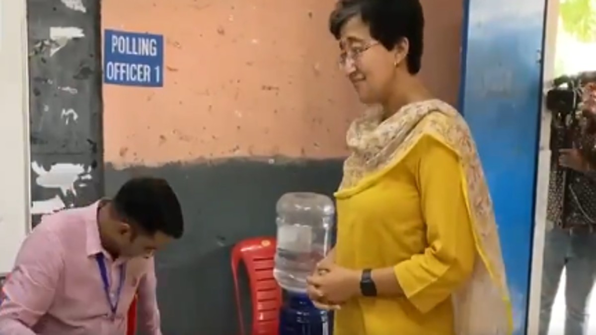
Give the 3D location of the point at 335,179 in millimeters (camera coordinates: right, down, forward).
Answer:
(151, 50, 3008)

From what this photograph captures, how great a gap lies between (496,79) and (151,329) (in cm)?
159

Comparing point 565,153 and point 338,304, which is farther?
point 565,153

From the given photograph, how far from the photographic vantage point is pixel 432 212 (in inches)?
52.2

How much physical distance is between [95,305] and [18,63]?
889mm

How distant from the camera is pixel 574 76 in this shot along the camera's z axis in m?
3.05

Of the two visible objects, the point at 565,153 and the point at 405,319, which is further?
the point at 565,153

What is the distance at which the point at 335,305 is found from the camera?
4.79ft

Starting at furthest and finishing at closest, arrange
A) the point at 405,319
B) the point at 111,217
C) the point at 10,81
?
the point at 10,81 > the point at 111,217 > the point at 405,319

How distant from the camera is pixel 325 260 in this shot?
1536mm

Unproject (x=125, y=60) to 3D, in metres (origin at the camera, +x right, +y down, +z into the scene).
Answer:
(-0.56, -0.35, 2.41)

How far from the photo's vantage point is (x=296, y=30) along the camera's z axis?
2.80 metres

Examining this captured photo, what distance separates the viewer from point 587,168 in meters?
2.96

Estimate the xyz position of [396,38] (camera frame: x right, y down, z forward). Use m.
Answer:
(0.19, -0.24, 1.41)

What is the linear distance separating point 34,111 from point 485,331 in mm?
1503

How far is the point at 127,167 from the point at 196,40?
0.50 meters

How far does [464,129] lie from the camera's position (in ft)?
4.54

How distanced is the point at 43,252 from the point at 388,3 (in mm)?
905

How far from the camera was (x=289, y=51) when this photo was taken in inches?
110

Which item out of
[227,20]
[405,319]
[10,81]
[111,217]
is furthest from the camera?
[227,20]

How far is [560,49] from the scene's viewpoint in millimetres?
3314

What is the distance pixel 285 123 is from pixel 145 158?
57cm
